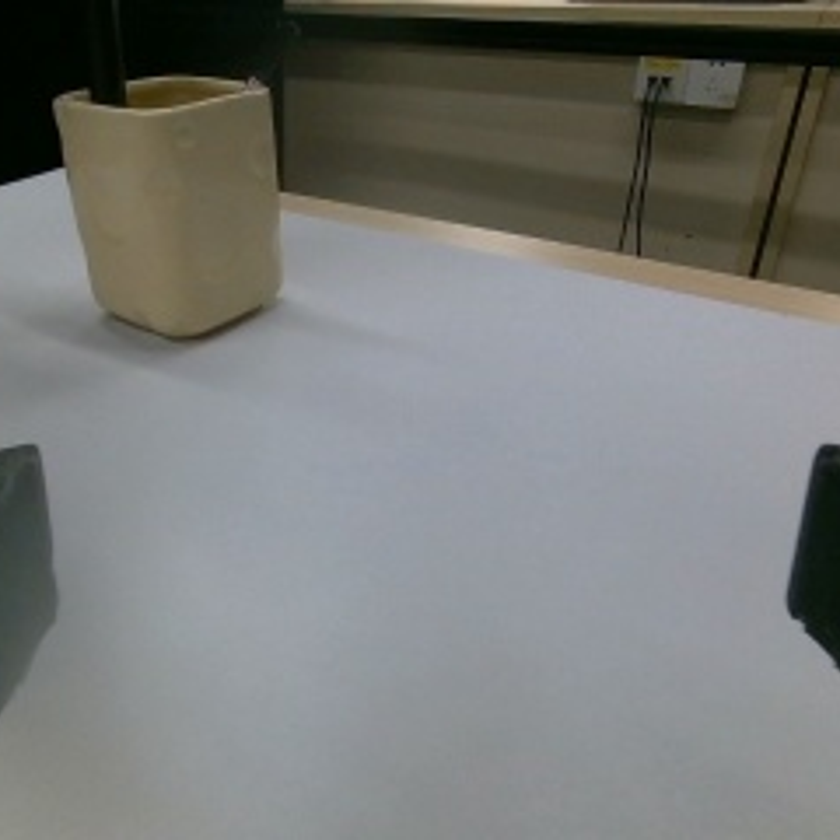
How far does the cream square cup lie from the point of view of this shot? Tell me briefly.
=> About 324 mm.
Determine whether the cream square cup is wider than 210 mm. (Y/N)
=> N
